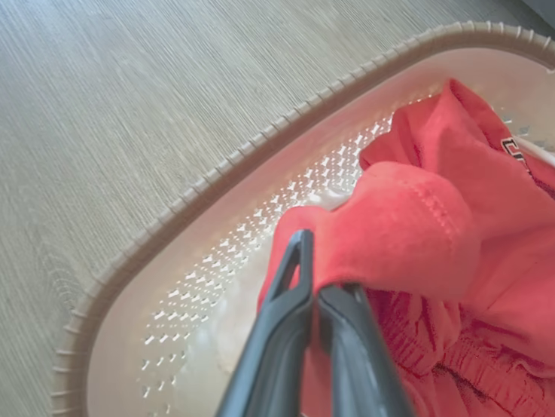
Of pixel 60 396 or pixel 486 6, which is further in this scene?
pixel 486 6

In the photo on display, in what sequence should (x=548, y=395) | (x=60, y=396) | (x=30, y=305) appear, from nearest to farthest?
(x=60, y=396)
(x=548, y=395)
(x=30, y=305)

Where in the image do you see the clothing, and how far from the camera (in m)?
(509,260), 0.184 m

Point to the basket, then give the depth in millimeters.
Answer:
[186,208], 169 millimeters

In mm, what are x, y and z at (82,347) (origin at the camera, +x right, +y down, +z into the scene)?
(-81, 58, 166)

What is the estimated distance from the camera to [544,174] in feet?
0.622

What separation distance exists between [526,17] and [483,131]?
248 mm

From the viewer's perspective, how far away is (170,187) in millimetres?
343

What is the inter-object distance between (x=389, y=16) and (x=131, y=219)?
31.9cm

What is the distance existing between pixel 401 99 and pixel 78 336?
19.4 centimetres

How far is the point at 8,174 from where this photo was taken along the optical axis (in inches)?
14.40

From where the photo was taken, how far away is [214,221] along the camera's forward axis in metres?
0.187

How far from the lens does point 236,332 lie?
0.806 feet

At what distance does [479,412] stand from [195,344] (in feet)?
0.558

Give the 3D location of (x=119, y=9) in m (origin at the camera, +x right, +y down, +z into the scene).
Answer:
(-0.165, -0.209, 0.398)

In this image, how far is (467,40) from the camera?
18.3 centimetres

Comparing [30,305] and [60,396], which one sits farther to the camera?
[30,305]

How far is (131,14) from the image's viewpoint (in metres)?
0.394

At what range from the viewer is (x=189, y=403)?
0.746ft
